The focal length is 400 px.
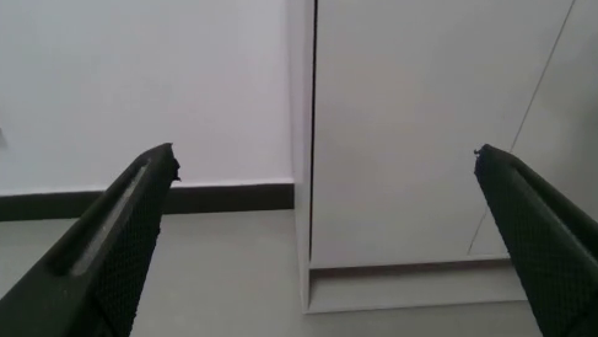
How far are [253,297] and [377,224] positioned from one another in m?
0.259

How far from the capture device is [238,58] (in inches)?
23.30

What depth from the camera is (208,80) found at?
609 millimetres

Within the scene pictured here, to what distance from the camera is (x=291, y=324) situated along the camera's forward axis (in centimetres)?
60.4

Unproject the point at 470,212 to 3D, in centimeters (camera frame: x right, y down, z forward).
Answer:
(21.0, 5.3, 49.2)

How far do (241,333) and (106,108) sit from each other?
405 millimetres

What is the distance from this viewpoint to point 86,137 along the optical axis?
65.0cm

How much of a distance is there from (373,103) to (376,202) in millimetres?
132

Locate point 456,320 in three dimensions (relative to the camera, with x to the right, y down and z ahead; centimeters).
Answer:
(24.1, 23.3, 61.5)

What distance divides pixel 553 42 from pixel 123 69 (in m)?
0.542

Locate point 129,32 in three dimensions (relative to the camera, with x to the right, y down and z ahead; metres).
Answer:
(-0.240, -0.192, 0.559)

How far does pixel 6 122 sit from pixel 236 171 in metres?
0.371

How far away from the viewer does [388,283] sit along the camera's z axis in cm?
63.8

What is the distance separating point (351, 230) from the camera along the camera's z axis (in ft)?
1.618

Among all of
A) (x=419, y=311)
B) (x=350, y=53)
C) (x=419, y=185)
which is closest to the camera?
(x=350, y=53)

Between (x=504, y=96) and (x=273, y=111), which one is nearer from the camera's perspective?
(x=504, y=96)

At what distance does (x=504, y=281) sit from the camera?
2.151 feet

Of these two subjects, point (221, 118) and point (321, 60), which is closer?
point (321, 60)

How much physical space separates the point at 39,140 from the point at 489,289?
0.773 meters

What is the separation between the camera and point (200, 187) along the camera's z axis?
2.358ft

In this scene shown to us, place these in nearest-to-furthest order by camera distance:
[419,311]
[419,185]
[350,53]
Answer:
[350,53] < [419,185] < [419,311]

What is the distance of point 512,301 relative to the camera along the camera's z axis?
63.9 cm

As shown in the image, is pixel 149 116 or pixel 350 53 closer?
pixel 350 53
